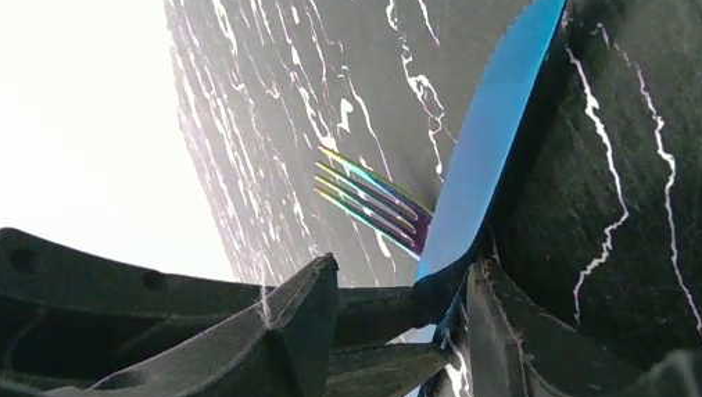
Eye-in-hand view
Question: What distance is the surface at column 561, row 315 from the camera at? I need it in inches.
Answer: 4.8 in.

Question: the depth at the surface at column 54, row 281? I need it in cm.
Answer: Looks like 16.1 cm.

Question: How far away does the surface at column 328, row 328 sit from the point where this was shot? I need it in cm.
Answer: Maybe 13.9 cm.

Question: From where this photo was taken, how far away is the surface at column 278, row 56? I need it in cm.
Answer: 27.5 cm or so.

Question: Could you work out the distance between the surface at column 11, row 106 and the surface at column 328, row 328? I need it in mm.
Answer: About 750 mm, straight-line.

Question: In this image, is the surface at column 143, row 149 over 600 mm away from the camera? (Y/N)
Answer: Y.

